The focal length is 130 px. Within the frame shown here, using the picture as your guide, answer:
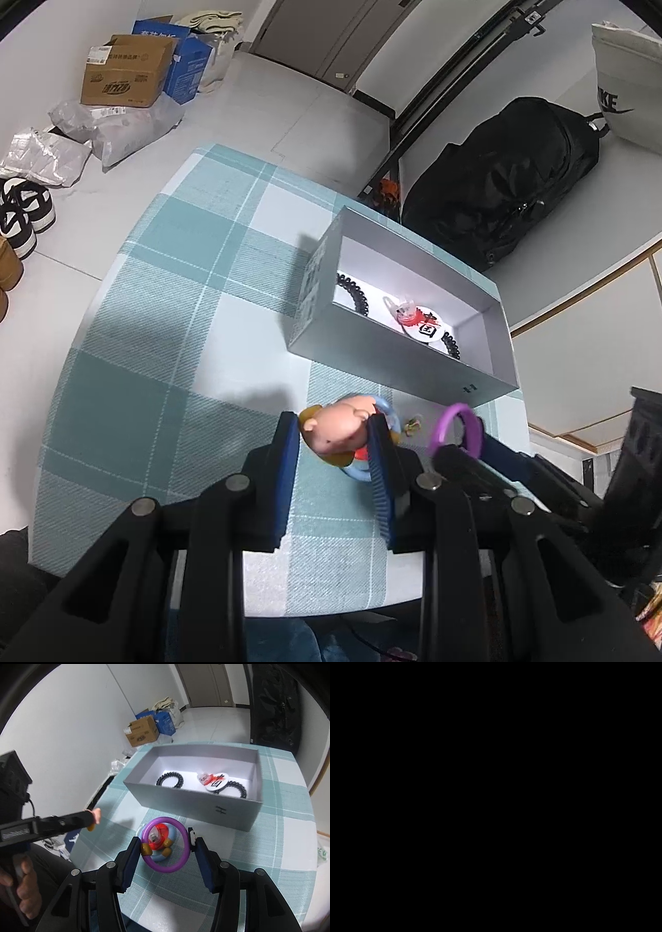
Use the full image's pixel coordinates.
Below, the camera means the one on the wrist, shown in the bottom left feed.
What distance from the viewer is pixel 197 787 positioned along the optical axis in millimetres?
206

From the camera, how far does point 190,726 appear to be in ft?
4.32

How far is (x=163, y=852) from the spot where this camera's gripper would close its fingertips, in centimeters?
3.1

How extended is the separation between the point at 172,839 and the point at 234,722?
65.47 inches

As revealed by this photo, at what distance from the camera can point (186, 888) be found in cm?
12.5

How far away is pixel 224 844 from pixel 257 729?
454mm

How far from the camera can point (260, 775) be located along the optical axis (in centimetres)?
10.9

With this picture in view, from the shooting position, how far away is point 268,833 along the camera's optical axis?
0.13 metres

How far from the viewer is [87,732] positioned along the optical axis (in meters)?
0.74

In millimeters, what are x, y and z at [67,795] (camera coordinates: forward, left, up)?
(760, 791, 86)

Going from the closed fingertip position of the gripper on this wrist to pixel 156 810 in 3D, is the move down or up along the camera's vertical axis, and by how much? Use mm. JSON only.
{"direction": "up", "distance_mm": 31}

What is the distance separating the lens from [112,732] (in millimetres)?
945

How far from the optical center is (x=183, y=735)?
3.981 feet

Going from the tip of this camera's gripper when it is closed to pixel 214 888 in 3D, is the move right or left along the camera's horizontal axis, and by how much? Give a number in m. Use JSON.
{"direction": "right", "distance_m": 0.025}

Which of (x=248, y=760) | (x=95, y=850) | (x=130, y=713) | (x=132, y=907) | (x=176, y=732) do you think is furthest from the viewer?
(x=176, y=732)

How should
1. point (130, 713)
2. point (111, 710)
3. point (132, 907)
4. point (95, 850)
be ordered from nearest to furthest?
point (132, 907) → point (95, 850) → point (111, 710) → point (130, 713)

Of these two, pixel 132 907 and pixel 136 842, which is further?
pixel 132 907

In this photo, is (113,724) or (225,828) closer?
(225,828)

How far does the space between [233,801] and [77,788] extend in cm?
107.9

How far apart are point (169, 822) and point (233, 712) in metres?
2.13

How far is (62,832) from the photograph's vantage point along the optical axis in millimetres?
98

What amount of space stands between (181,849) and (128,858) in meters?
0.09

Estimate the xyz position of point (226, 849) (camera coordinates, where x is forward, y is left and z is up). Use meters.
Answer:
(0.137, -0.070, -0.052)

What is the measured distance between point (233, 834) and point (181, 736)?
1325 mm

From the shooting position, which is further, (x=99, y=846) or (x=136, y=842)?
(x=99, y=846)

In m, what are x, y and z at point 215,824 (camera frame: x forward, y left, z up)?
(0.161, -0.062, -0.024)

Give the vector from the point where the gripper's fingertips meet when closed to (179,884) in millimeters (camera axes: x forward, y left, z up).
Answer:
(2, -12, -55)
